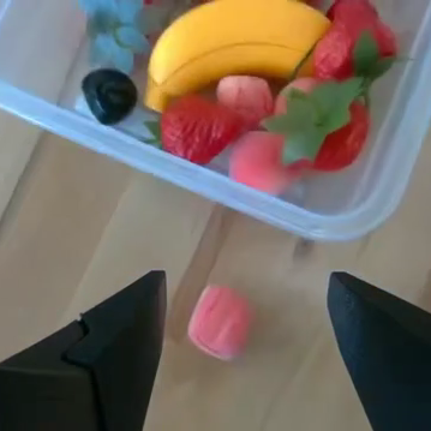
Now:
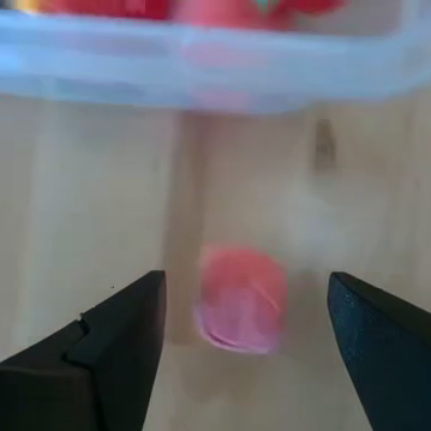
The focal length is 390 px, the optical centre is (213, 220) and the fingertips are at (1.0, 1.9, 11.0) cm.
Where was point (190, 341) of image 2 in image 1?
[182, 342]
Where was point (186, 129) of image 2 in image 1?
[218, 216]
